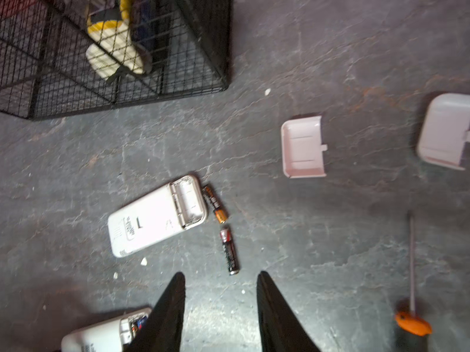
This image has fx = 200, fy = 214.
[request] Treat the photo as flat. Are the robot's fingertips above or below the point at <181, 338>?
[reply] Above
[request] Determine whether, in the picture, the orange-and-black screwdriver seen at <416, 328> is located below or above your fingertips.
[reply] Below
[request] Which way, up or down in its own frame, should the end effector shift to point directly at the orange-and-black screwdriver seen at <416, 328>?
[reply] Down
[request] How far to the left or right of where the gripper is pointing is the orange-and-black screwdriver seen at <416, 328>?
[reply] Right 142 millimeters
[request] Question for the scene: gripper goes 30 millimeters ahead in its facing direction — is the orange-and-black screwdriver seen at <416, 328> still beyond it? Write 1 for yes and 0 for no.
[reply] 0
